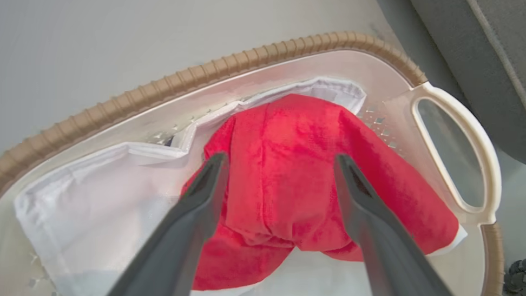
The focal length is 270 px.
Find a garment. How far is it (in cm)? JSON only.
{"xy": [281, 140], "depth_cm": 18.2}
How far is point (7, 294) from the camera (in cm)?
11.3
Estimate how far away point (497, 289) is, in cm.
18.2
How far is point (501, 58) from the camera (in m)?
0.30
